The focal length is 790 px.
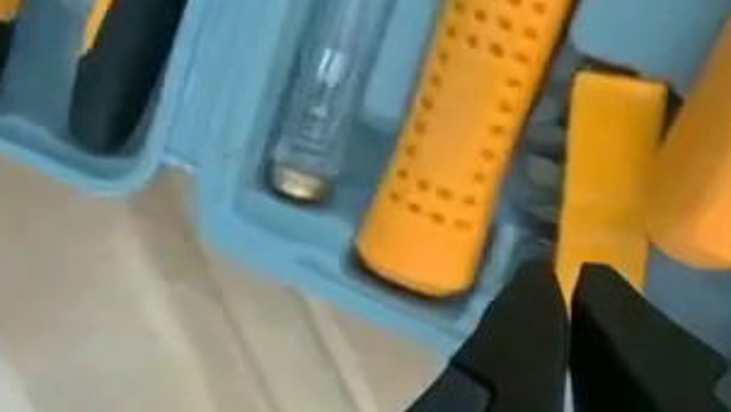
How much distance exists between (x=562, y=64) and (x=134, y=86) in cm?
8.5

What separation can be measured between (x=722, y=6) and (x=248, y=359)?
0.438 feet

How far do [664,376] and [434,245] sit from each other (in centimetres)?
8.2

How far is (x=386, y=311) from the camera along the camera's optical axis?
0.155 metres

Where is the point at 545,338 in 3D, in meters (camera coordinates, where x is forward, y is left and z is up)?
(0.080, -0.019, -0.014)

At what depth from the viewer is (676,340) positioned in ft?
0.255

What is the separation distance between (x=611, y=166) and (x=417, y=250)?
0.040m

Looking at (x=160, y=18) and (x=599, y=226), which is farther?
(x=160, y=18)

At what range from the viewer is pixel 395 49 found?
0.155 meters

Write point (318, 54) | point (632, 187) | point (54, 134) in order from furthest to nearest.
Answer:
point (54, 134)
point (318, 54)
point (632, 187)

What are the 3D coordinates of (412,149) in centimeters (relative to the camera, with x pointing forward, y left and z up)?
(15.0, -0.9, 1.1)

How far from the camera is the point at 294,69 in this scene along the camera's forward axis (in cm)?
15.9

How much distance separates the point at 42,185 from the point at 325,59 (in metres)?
0.092

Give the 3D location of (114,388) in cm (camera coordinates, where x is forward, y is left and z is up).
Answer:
(21.4, 6.1, -4.5)

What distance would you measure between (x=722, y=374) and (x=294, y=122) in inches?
4.28

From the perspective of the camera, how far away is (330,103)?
0.524 ft

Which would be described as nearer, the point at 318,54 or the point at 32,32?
the point at 318,54

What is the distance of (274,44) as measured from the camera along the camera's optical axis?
154mm

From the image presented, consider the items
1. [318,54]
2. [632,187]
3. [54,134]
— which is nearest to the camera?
[632,187]

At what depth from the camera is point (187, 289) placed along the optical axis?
20.1cm

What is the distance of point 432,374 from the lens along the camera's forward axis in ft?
0.593

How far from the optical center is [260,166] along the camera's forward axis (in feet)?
0.541

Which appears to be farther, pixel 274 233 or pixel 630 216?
pixel 274 233
